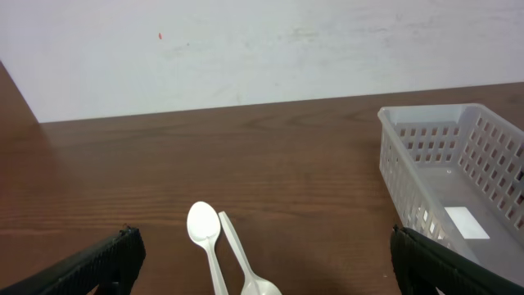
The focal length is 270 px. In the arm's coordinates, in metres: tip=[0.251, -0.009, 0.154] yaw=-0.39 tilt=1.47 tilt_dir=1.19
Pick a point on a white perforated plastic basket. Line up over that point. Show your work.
White perforated plastic basket: at (452, 148)
Spot straight below the gripper: below the picture
Error right in the picture ≈ 0.241 m
Error up in the picture ≈ 0.236 m
Picture right, in the arm's axes = (cos(yaw), sin(yaw)) = (cos(-0.39), sin(-0.39)) = (0.925, -0.380)
Picture up, in the arm's axes = (-sin(yaw), cos(yaw)) = (0.380, 0.925)
Move = error right * picture right + error up * picture up = 0.241 * (0.925, -0.380) + 0.236 * (0.380, 0.925) = (0.313, 0.127) m
New position = tip + move = (0.251, -0.009) + (0.313, 0.127) = (0.564, 0.118) m
Distance to move = sqrt(0.313^2 + 0.127^2) = 0.338 m
Lined up already (within 0.02 m)? 0.338 >= 0.02, so no
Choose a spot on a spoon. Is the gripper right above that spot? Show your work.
Spoon: at (202, 218)
Spot straight below the gripper: below the picture
Error right in the picture ≈ -0.085 m
Error up in the picture ≈ 0.159 m
Picture right, in the arm's axes = (cos(yaw), sin(yaw)) = (cos(-0.39), sin(-0.39)) = (0.925, -0.380)
Picture up, in the arm's axes = (-sin(yaw), cos(yaw)) = (0.380, 0.925)
Move = error right * picture right + error up * picture up = -0.085 * (0.925, -0.380) + 0.159 * (0.380, 0.925) = (-0.018, 0.179) m
New position = tip + move = (0.251, -0.009) + (-0.018, 0.179) = (0.233, 0.170) m
Distance to move = sqrt((-0.018)^2 + 0.179^2) = 0.180 m
Lined up (within 0.02 m)? 0.180 >= 0.02, so no
